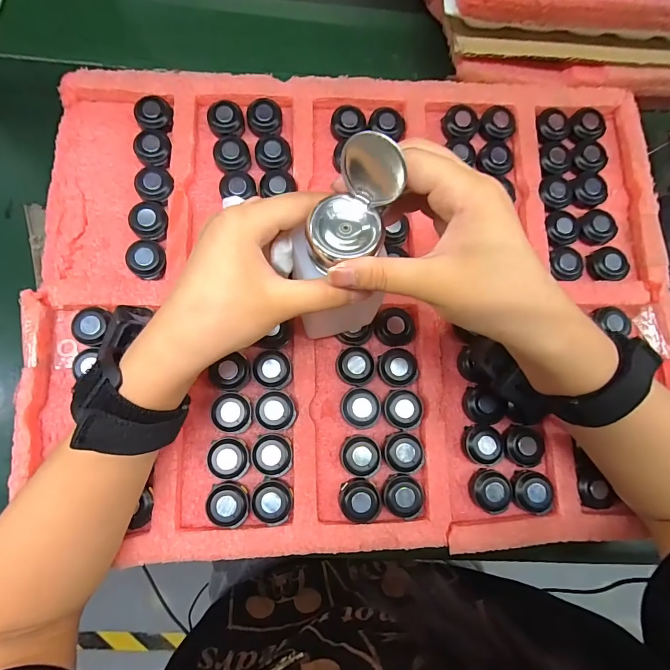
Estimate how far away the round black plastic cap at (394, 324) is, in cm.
28.3
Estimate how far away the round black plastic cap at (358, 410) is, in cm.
27.8
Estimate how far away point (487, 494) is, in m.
0.269
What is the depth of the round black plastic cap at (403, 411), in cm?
28.1
